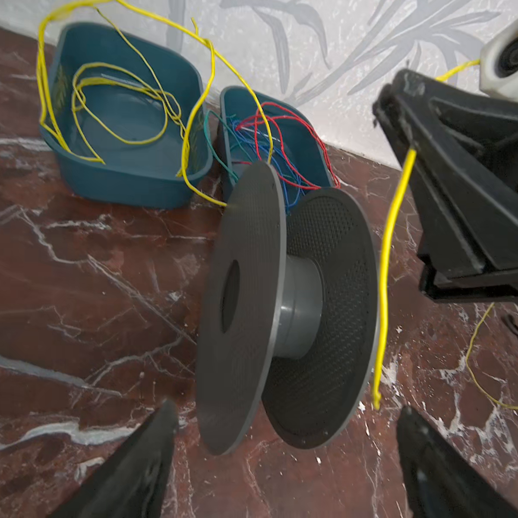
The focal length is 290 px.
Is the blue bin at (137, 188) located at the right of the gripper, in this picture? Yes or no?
No
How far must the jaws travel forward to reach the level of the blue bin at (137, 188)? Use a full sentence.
The gripper's remaining advance to be level with the blue bin at (137, 188) is 9.8 inches.
